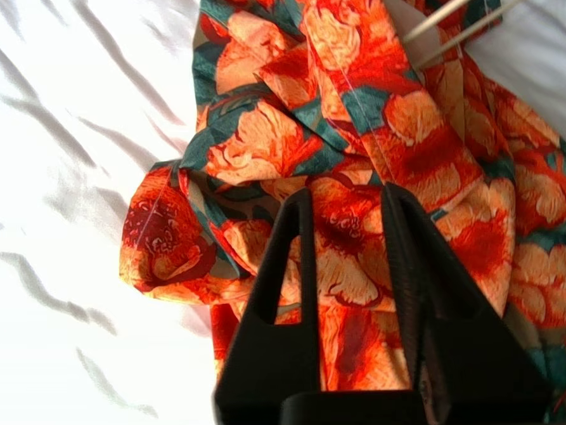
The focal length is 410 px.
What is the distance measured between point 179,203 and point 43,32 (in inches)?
6.12

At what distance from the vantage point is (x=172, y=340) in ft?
0.807

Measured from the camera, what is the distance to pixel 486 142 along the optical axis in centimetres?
27.5

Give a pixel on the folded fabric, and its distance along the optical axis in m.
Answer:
(348,111), 0.185 m

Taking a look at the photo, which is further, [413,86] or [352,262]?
[352,262]

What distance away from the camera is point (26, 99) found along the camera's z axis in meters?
0.276

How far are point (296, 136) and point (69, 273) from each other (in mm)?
160

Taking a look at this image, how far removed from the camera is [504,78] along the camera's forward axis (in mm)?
329

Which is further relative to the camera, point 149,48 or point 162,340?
point 149,48

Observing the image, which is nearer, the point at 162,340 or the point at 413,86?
the point at 413,86

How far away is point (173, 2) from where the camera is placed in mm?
305

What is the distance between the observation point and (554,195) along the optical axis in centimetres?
28.9

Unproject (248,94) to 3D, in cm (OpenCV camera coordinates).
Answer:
(-1.8, -6.1, 21.7)

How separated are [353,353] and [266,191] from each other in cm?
10.7

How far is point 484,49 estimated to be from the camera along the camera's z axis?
1.096ft

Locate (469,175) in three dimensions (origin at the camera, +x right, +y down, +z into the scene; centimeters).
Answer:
(10.6, -2.1, 22.6)

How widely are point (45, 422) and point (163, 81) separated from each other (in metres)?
0.219

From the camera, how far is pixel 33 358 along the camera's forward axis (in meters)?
0.238
